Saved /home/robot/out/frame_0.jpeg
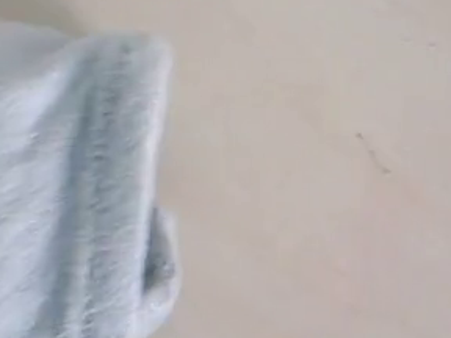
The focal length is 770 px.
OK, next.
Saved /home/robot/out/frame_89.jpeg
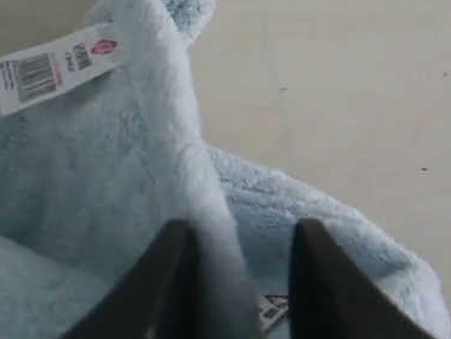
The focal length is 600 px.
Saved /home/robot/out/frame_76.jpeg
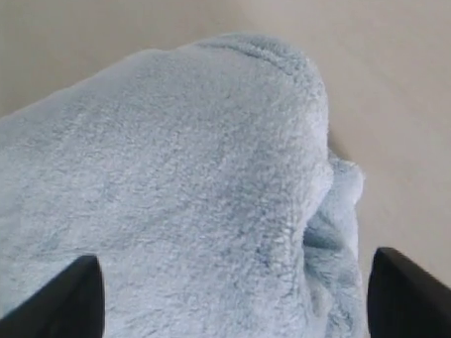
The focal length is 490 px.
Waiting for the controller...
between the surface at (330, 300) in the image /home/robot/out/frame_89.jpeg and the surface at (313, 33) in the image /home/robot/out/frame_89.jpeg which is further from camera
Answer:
The surface at (313, 33) in the image /home/robot/out/frame_89.jpeg
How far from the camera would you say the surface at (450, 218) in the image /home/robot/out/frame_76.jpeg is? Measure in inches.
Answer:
~8.8 inches
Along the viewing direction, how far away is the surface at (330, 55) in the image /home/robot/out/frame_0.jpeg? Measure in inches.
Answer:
~13.6 inches
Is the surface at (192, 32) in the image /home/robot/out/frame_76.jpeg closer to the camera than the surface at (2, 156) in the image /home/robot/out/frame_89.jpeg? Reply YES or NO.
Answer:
NO
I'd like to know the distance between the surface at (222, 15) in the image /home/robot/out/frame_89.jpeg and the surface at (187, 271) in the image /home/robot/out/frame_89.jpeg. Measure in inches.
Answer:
~7.1 inches
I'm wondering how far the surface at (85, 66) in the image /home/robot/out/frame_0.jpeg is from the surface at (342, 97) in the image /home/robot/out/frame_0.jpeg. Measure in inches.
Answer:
~4.5 inches
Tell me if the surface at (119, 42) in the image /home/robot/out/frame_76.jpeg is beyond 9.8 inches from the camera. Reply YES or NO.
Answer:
YES
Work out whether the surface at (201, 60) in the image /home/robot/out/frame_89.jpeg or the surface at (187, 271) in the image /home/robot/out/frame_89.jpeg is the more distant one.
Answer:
The surface at (201, 60) in the image /home/robot/out/frame_89.jpeg
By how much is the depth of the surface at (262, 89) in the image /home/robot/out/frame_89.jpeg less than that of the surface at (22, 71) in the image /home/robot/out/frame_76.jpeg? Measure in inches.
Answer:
3.8 inches
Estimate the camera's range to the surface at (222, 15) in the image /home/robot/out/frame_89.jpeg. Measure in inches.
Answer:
~10.5 inches
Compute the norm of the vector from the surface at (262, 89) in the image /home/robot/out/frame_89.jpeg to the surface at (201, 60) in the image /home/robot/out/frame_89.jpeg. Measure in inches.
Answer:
~1.2 inches
